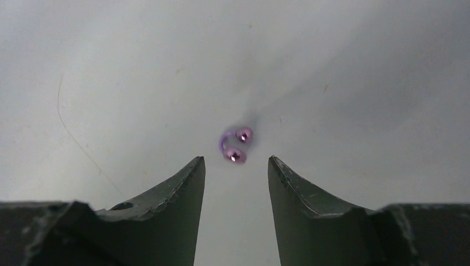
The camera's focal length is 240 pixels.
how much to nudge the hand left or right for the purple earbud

left by 0.3 centimeters

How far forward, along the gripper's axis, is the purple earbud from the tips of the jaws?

2.3 centimeters

